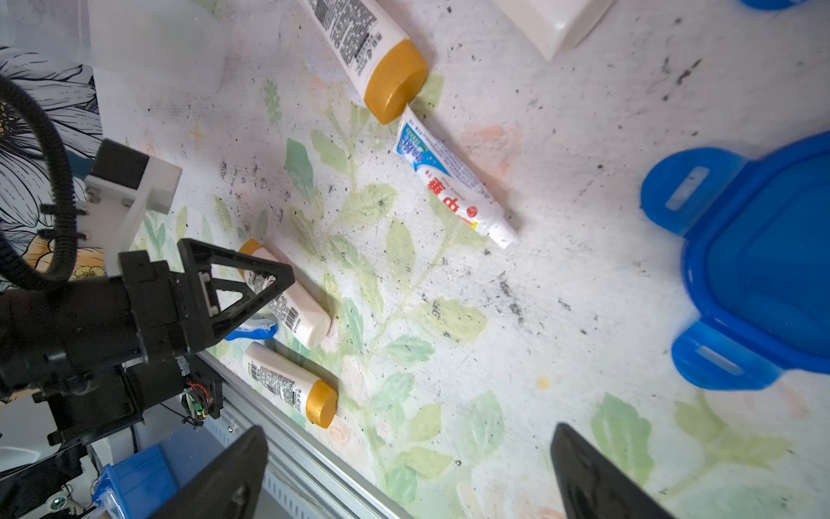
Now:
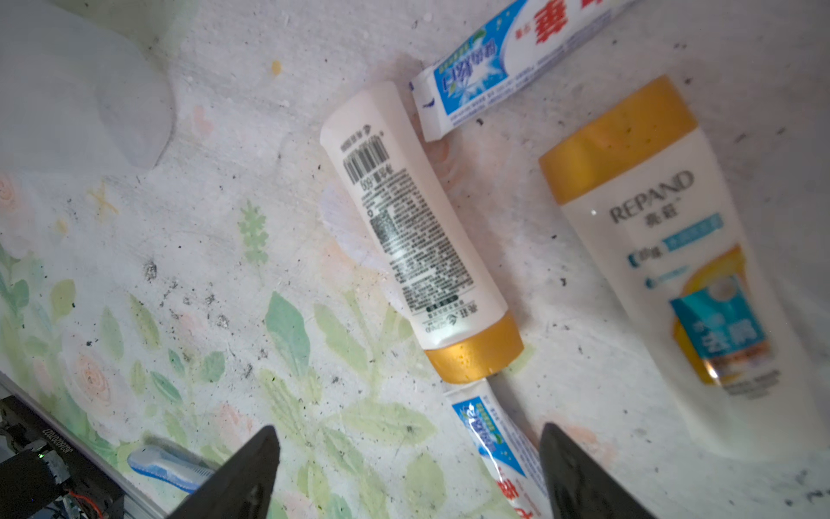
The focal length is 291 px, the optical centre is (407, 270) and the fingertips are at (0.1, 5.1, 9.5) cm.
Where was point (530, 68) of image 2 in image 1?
out of view
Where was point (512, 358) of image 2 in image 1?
[422, 79]
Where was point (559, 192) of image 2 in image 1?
out of view
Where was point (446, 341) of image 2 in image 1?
[369, 74]
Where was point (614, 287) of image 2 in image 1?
out of view
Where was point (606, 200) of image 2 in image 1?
out of view
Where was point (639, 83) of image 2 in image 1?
out of view
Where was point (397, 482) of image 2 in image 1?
[381, 259]
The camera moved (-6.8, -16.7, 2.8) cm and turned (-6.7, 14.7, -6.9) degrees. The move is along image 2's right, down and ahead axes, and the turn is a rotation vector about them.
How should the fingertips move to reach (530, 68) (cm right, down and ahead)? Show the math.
Match in image 1: out of view, so can't triangulate
Depth: about 10.6 cm
Right of the camera: about 4.5 cm
Down from the camera: about -6.9 cm
Offset = (right, down, depth) - fingertips = (4.5, -6.9, 10.6) - (0.1, 5.1, 9.5) = (4.4, -12.0, 1.1) cm
Between the fingers? no
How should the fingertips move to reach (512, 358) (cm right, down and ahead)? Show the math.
Match in image 1: (422, 79)
Lens distortion: small
With the camera's turn undone = (422, 79) rotated by (6.7, -14.7, 6.9) degrees = (372, 23)
Parallax in y = 23 - 358 = -335 px
Pixels from centre = 23 - 270 = -247 px
Depth = (focal length * move down - pixels from centre * move ahead) / parallax = (291 * (-16.7) - (-247) * 2.8) / (-335) = (-4859.7 - (-691.6)) / (-335) = -4168.1 / (-335) = 12.4 cm
Right of the camera: about 4.5 cm
Down from the camera: about 3.5 cm
Offset = (right, down, depth) - fingertips = (4.5, 3.5, 12.4) - (0.1, 5.1, 9.5) = (4.4, -1.6, 2.9) cm
Between the fingers? no
